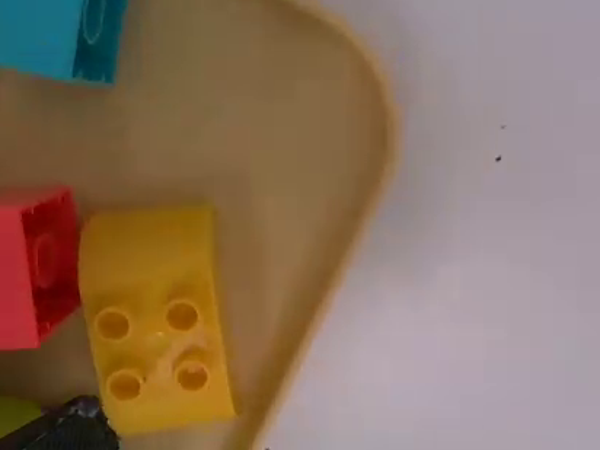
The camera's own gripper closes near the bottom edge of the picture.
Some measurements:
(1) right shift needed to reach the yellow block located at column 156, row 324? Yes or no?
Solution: No.
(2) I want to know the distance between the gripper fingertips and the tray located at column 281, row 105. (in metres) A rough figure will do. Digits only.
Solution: 0.09
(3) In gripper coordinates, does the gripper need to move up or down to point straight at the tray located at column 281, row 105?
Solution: up
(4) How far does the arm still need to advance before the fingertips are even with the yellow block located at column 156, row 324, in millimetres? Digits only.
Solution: 45
